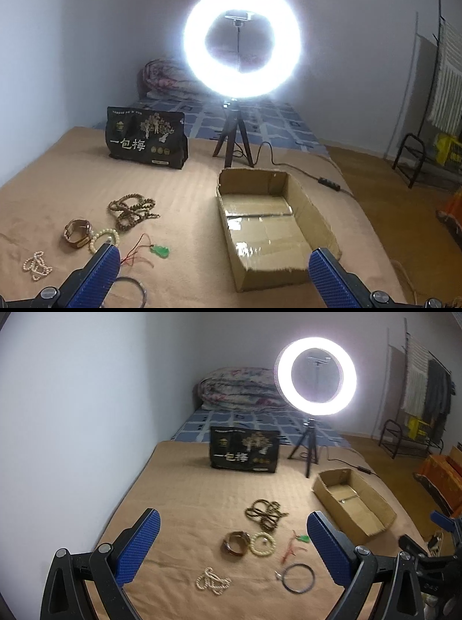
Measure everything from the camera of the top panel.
**I'd like to know the width of the black printed bag seen at 147,142. Use a full sentence.**
The black printed bag seen at 147,142 is approximately 15 cm in width.

**Estimate the distance between the camera and the brown watch seen at 78,234. Use a full sentence.**
The brown watch seen at 78,234 sits 37 cm from the camera.

